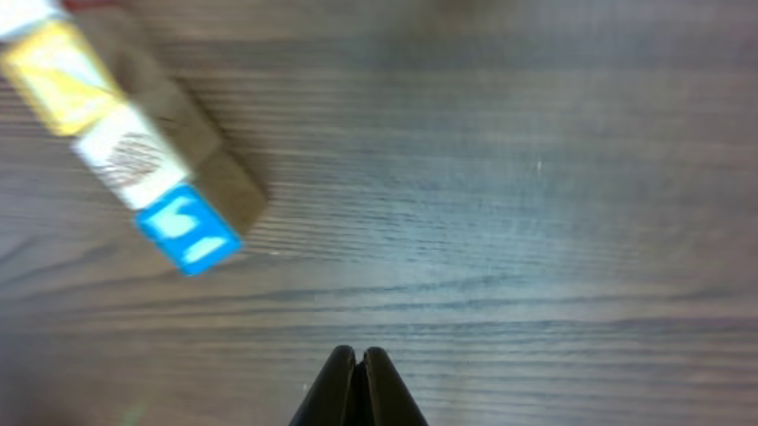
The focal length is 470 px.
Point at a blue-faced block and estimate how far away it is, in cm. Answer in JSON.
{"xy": [179, 223], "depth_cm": 16.5}
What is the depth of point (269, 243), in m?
0.20
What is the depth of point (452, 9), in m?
0.14
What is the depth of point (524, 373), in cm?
20.5
